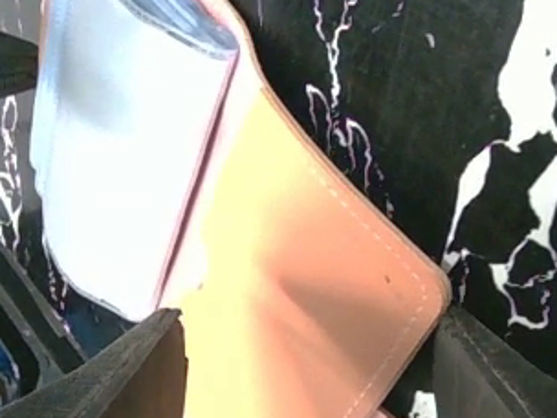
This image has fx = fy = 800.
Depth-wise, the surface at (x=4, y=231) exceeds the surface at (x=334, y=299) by 170 millimeters.
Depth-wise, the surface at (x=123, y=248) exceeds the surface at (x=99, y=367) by 108 millimeters.
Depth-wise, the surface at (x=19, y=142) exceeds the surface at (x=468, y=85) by 163 millimeters.
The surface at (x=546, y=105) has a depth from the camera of 125 millimeters.
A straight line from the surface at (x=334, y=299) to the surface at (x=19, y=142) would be 176 millimeters long.
